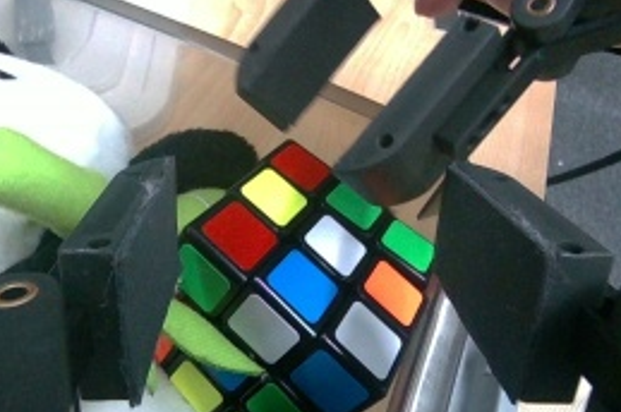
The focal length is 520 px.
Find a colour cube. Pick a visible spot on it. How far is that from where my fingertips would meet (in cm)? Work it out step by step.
Where the fingertips would meet: pixel (305, 217), depth ≈ 11.4 cm
Colour cube: pixel (293, 291), depth ≈ 13.2 cm
Forward = object depth − fingertip depth = 13.2 − 11.4 = 1.8 cm
Right of the fingertips ≈ -0.1 cm
Down from the fingertips ≈ 2.0 cm
Distance = √(forward² + right² + down²) = √(1.8² + (-0.1)² + 2.0²) = 2.7 cm
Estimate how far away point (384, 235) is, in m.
0.14
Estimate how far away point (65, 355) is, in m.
0.06
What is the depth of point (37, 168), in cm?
12.2
